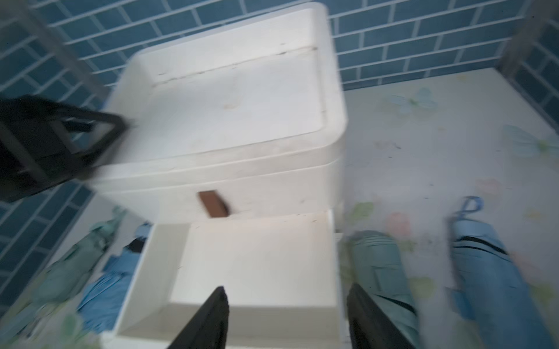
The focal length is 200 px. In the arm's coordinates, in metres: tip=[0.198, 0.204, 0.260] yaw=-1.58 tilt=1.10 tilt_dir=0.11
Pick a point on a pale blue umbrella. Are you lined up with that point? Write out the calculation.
Pale blue umbrella: pixel (490, 265)
Where the gripper would land, going straight down: (322, 320)
Gap right in the picture ≈ 0.228 m
Gap up in the picture ≈ 0.055 m
Picture right, in the arm's axes = (cos(yaw), sin(yaw)) = (cos(-1.58), sin(-1.58)) = (-0.009, -1.000)
Picture up, in the arm's axes = (-sin(yaw), cos(yaw)) = (1.000, -0.009)
Move = gap right × picture right + gap up × picture up = 0.228 × (-0.009, -1.000) + 0.055 × (1.000, -0.009) = (0.053, -0.228) m
Goal = tip + move = (0.198, 0.204) + (0.053, -0.228) = (0.251, -0.024) m
Length of the move = √(0.053² + (-0.228)²) = 0.234 m
Lined up (within 0.02 m)? 0.234 ≥ 0.02, so no
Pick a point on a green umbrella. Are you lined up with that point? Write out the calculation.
Green umbrella: pixel (381, 272)
Where the gripper would land, going straight down: (322, 320)
Gap right in the picture ≈ 0.093 m
Gap up in the picture ≈ 0.054 m
Picture right, in the arm's axes = (cos(yaw), sin(yaw)) = (cos(-1.58), sin(-1.58)) = (-0.009, -1.000)
Picture up, in the arm's axes = (-sin(yaw), cos(yaw)) = (1.000, -0.009)
Move = gap right × picture right + gap up × picture up = 0.093 × (-0.009, -1.000) + 0.054 × (1.000, -0.009) = (0.053, -0.093) m
Goal = tip + move = (0.198, 0.204) + (0.053, -0.093) = (0.251, 0.111) m
Length of the move = √(0.053² + (-0.093)²) = 0.107 m
Lined up (within 0.02 m)? 0.107 ≥ 0.02, so no
